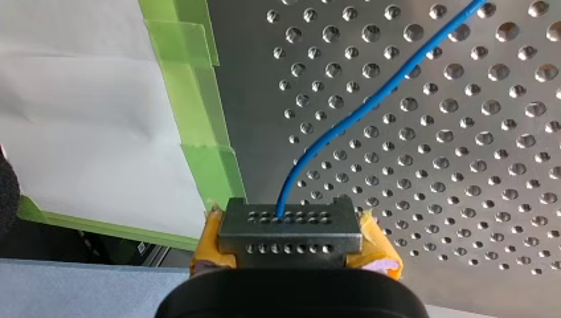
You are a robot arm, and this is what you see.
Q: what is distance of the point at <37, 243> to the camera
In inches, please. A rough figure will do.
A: 28 in
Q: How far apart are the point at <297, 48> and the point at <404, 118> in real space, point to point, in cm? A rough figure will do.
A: 7 cm
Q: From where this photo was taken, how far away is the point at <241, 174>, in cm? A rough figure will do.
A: 31 cm
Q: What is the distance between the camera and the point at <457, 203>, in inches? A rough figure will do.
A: 10 in
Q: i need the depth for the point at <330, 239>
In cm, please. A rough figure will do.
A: 12 cm
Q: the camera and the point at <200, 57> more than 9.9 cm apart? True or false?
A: true
